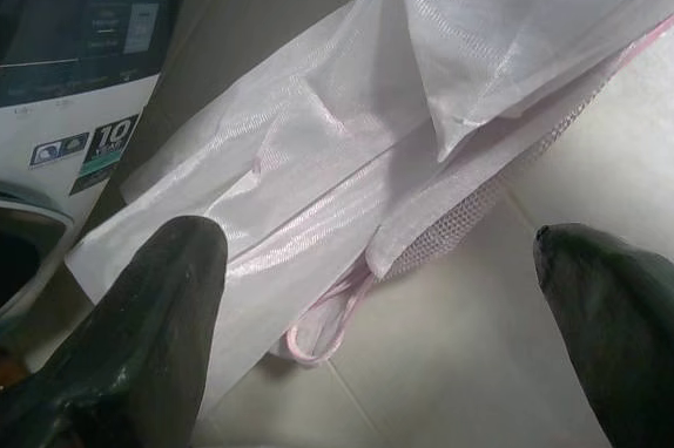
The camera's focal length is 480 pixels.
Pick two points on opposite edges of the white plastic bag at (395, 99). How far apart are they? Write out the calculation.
Actual span ≈ 16.2 cm
Endpoints: (323, 20), (475, 188)
Apparent span = √((475 − 323)² + (188 − 20)²) = 227 px
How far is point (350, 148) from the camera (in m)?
0.33
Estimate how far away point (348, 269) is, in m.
0.38
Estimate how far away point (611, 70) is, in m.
0.26
